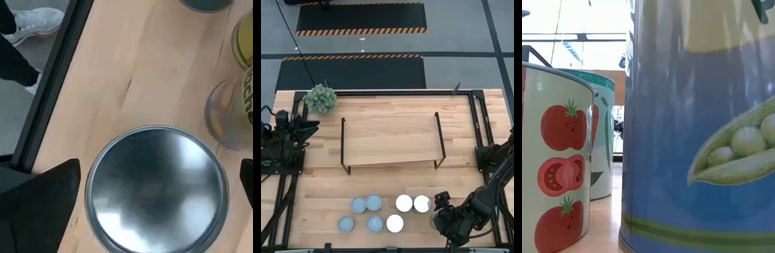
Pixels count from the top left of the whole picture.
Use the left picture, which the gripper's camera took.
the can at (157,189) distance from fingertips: 1.2 centimetres
